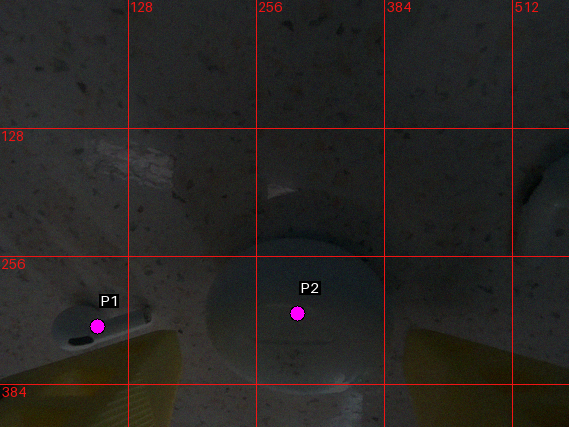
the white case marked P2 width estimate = 47 millimetres
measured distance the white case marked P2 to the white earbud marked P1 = 69 millimetres
